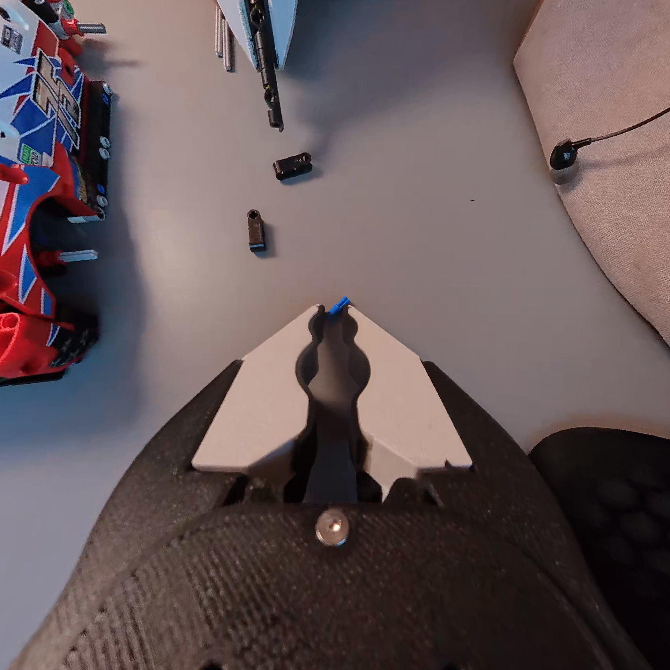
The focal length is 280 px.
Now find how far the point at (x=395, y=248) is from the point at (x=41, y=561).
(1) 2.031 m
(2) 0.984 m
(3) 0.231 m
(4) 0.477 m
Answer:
3
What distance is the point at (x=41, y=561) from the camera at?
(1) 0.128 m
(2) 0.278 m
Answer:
1
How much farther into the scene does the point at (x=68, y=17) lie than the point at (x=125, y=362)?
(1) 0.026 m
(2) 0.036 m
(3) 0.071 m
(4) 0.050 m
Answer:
1
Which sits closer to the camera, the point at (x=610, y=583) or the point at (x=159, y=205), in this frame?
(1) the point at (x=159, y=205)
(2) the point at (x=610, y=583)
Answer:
2
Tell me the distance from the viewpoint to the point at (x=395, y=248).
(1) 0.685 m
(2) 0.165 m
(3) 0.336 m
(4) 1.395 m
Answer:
2
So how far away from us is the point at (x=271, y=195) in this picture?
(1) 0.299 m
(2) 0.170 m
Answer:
2
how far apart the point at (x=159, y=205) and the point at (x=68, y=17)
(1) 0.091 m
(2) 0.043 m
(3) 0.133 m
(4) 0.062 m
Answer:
3
